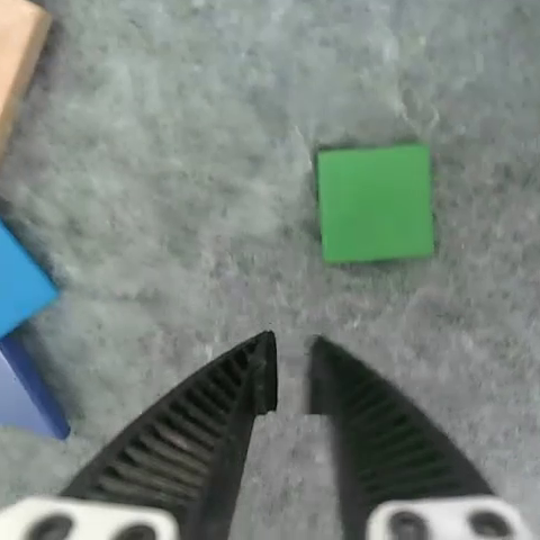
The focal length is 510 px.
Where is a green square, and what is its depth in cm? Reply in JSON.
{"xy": [376, 201], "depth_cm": 16.3}
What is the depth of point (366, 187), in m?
0.162
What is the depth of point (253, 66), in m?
0.158
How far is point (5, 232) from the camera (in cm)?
15.6
